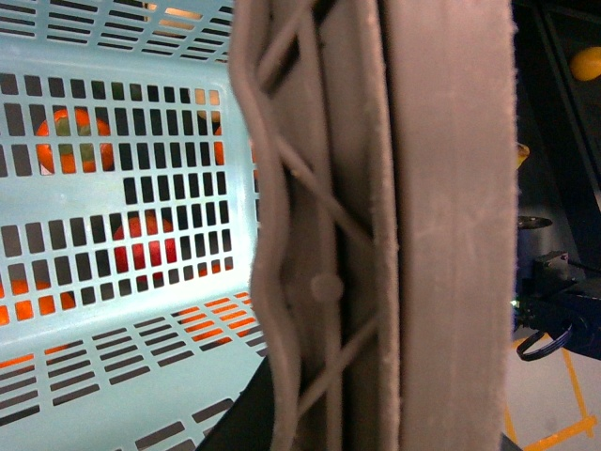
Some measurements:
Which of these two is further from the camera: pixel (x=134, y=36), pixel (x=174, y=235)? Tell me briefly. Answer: Measured from the camera, the farther of pixel (x=134, y=36) and pixel (x=174, y=235) is pixel (x=174, y=235).
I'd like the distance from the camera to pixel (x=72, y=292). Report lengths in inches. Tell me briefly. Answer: Relative to the camera, pixel (x=72, y=292) sits at a depth of 10.9 inches.
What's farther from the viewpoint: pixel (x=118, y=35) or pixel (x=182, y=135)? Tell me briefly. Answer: Of pixel (x=118, y=35) and pixel (x=182, y=135), the one farther from the camera is pixel (x=182, y=135).
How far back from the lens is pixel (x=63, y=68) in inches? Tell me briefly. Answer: In this image, the depth of pixel (x=63, y=68) is roughly 9.9 inches.
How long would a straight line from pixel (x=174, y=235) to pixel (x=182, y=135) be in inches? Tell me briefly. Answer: As the crow flies, pixel (x=174, y=235) to pixel (x=182, y=135) is 3.2 inches.
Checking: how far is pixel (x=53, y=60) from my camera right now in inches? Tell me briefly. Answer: The distance from the camera to pixel (x=53, y=60) is 9.7 inches.
